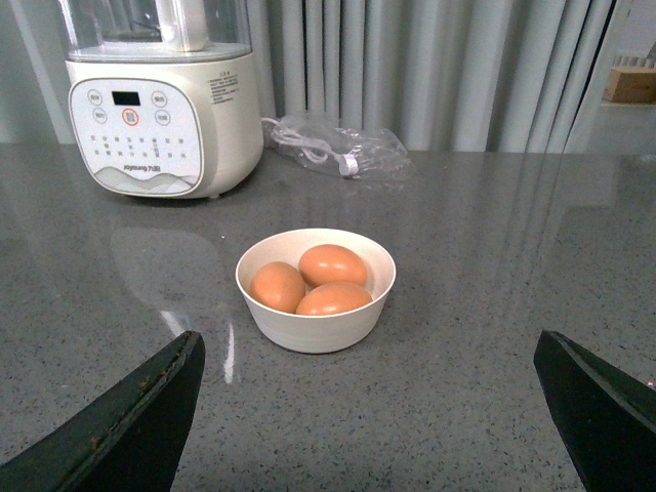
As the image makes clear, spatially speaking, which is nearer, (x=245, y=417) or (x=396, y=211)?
(x=245, y=417)

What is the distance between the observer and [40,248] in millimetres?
419

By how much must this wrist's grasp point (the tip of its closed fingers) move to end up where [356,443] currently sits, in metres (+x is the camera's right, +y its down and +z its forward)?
(0.008, 0.086, 0.130)

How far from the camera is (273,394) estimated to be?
0.259 m

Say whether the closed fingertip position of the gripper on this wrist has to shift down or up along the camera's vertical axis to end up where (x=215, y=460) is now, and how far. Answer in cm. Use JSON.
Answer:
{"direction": "down", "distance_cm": 9.2}

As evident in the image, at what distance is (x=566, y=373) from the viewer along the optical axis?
88 millimetres

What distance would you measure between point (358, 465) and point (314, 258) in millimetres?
155

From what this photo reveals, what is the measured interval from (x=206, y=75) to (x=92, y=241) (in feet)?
0.703

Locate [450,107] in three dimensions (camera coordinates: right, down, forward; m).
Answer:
(0.208, -0.247, 0.695)

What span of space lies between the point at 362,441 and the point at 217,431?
0.084 m

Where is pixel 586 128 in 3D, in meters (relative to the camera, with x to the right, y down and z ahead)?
(0.432, -0.205, 0.677)

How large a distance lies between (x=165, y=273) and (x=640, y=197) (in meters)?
0.593

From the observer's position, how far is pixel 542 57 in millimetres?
623

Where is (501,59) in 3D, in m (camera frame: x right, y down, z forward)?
(0.273, -0.302, 0.638)

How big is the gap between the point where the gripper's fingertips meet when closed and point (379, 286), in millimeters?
216

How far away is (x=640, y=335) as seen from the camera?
1.003 ft

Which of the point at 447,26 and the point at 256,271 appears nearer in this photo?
the point at 256,271

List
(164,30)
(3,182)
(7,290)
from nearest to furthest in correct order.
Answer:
(7,290), (164,30), (3,182)

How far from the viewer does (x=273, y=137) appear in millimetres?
680

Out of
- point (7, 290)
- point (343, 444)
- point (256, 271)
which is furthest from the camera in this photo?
point (7, 290)

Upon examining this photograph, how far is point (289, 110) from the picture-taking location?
2.251ft

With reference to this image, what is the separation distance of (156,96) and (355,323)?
0.322 metres

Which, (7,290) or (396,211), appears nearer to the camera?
(7,290)

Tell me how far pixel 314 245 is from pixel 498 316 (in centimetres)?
16.0

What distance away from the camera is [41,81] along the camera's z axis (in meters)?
0.693

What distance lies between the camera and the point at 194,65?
1.383 feet

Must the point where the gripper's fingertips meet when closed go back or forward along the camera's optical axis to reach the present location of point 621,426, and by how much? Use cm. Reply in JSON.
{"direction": "back", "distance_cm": 2.7}
